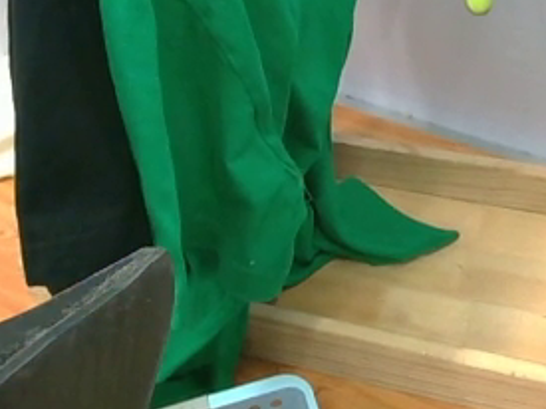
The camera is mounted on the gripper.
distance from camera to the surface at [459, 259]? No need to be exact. 68 centimeters
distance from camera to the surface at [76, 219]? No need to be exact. 36 centimeters
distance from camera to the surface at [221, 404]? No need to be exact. 51 centimeters
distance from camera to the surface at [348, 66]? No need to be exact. 90 centimeters
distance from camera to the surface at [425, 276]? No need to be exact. 67 centimeters
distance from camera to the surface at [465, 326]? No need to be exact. 62 centimeters
